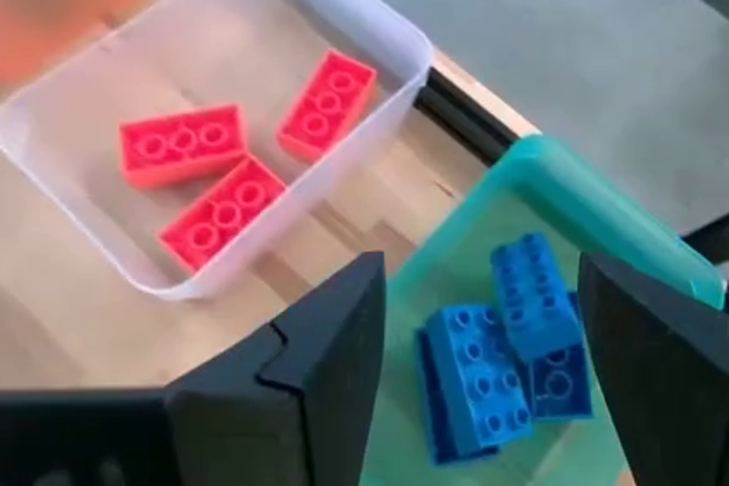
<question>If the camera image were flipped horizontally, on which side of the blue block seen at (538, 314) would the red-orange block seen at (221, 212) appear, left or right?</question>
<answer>right</answer>
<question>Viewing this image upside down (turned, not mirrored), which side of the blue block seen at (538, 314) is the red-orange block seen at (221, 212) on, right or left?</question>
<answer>right</answer>
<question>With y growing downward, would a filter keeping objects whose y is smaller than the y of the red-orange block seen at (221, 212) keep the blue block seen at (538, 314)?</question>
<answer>no</answer>
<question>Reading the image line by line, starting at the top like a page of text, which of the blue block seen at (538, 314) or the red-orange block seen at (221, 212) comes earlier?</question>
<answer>the red-orange block</answer>
